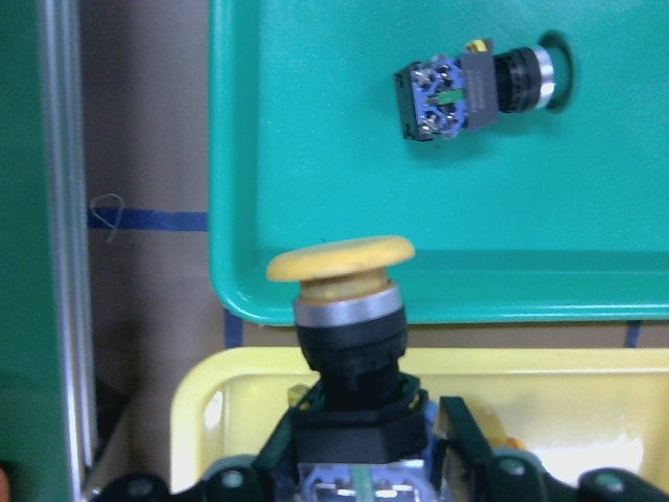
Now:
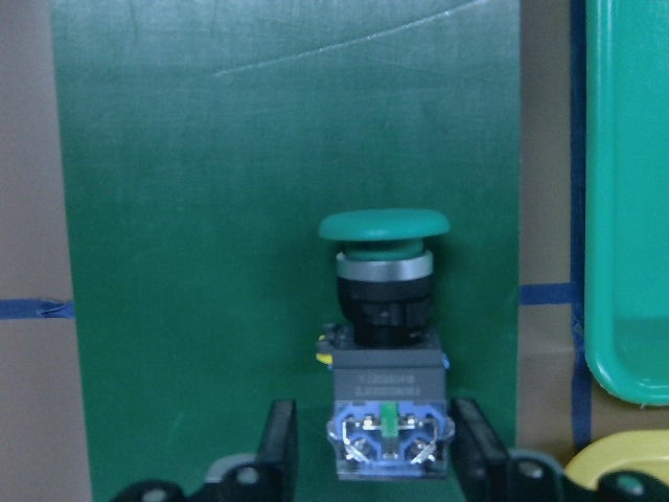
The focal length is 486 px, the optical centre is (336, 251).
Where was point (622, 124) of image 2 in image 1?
[269, 62]
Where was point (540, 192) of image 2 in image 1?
[190, 122]
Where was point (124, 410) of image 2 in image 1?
out of view
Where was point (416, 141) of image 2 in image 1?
out of view
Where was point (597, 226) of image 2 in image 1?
[214, 157]
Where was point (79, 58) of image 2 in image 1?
out of view
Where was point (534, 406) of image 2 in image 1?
[189, 325]
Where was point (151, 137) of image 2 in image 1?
out of view
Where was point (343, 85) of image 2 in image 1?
out of view
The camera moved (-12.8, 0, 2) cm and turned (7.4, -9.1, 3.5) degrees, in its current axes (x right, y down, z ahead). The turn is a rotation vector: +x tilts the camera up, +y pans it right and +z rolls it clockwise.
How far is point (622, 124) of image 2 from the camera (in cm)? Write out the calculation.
Same point in image 1: (269, 62)
Lens distortion: small
With the camera's turn undone = (269, 62) rotated by (-7.4, 9.1, -3.5) degrees = (339, 135)
Disparity in x = 339 - 622 = -283 px
Pixels from centre = 339 - 336 = 3 px
Depth = (focal length · move right - pixels from centre · move ahead) / disparity = (486 · (-12.8) - 3 · 2) / (-283) = (-6220.8 - 6) / (-283) = -6226.8 / (-283) = 22.0 cm
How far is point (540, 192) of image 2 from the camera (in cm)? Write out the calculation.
Same point in image 1: (190, 122)
Lens distortion: small
With the camera's turn undone = (190, 122) rotated by (-7.4, 9.1, -3.5) degrees = (268, 197)
Disparity in x = 268 - 540 = -272 px
Pixels from centre = 268 - 336 = -68 px
Depth = (focal length · move right - pixels from centre · move ahead) / disparity = (486 · (-12.8) - (-68) · 2) / (-272) = (-6220.8 - (-136)) / (-272) = -6084.8 / (-272) = 22.4 cm
